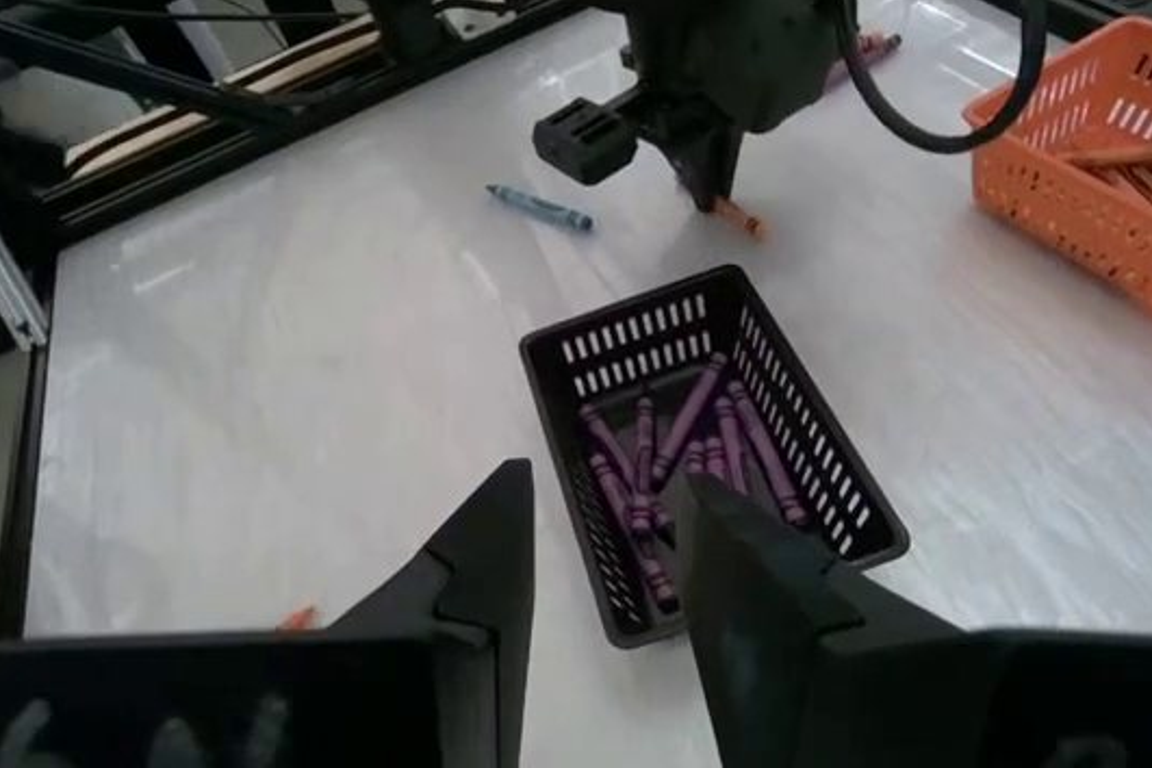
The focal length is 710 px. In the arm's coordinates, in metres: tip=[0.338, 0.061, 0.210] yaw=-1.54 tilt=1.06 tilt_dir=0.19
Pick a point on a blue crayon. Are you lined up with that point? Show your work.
Blue crayon: at (539, 207)
Going straight down, the gripper lands at: (717, 763)
Offset right in the image ≈ -0.066 m
Offset up in the image ≈ 0.334 m
Image right, in the arm's axes = (cos(yaw), sin(yaw)) = (cos(-1.54), sin(-1.54)) = (0.031, -1.000)
Image up, in the arm's axes = (-sin(yaw), cos(yaw)) = (1.000, 0.031)
Move = offset right × image right + offset up × image up = -0.066 × (0.031, -1.000) + 0.334 × (1.000, 0.031) = (0.332, 0.076) m
Goal = tip + move = (0.338, 0.061) + (0.332, 0.076) = (0.670, 0.137) m
Distance to move = √(0.332² + 0.076²) = 0.341 m
Lined up (within 0.02 m)? 0.341 ≥ 0.02, so no
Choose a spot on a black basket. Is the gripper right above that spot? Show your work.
Black basket: at (625, 354)
Going straight down, the gripper lands at: (717, 763)
Offset right in the image ≈ -0.016 m
Offset up in the image ≈ 0.181 m
Image right, in the arm's axes = (cos(yaw), sin(yaw)) = (cos(-1.54), sin(-1.54)) = (0.031, -1.000)
Image up, in the arm's axes = (-sin(yaw), cos(yaw)) = (1.000, 0.031)
Move = offset right × image right + offset up × image up = -0.016 × (0.031, -1.000) + 0.181 × (1.000, 0.031) = (0.181, 0.022) m
Goal = tip + move = (0.338, 0.061) + (0.181, 0.022) = (0.519, 0.083) m
Distance to move = √(0.181² + 0.022²) = 0.182 m
Lined up (within 0.02 m)? 0.182 ≥ 0.02, so no
